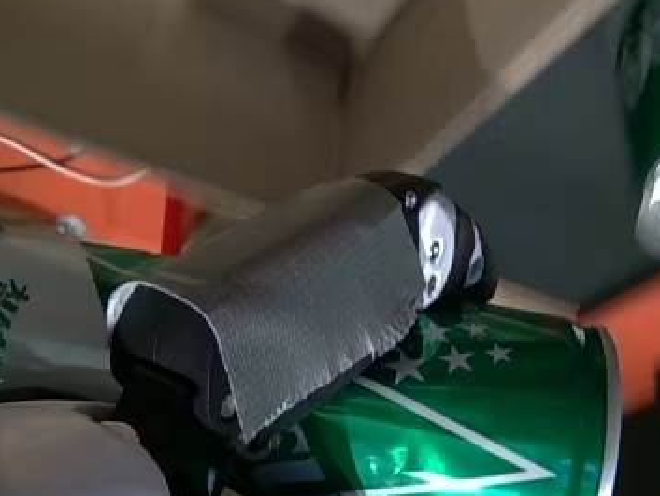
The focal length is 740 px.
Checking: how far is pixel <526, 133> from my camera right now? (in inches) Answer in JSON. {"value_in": 13.7}
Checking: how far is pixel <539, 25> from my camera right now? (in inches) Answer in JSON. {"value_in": 8.0}
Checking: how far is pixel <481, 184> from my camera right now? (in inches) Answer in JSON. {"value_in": 14.9}
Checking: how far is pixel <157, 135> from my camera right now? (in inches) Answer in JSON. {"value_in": 11.3}
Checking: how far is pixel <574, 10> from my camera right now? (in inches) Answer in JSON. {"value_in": 7.4}
